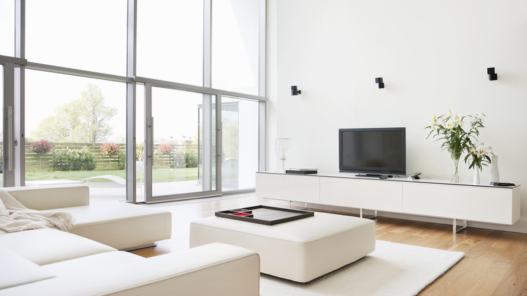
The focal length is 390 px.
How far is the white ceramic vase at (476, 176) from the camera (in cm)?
386.3
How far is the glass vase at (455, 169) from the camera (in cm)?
409.0
